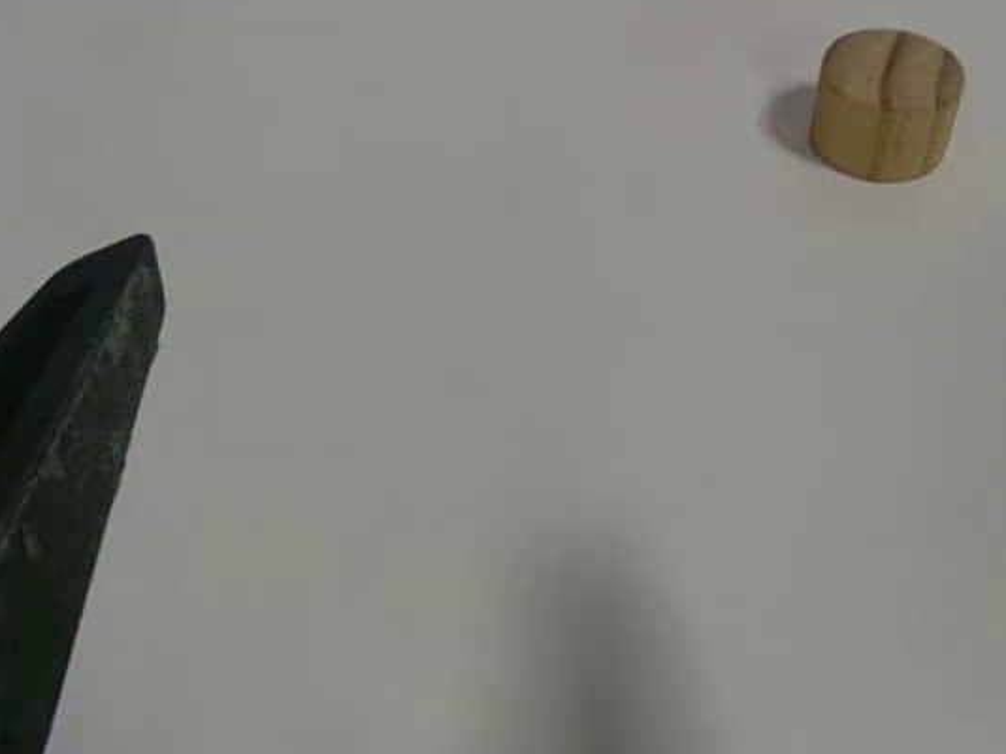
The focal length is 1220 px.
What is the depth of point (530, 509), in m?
0.221
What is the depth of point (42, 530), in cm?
9.0
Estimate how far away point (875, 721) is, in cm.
19.1
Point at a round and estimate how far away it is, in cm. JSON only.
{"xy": [890, 102], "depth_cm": 26.3}
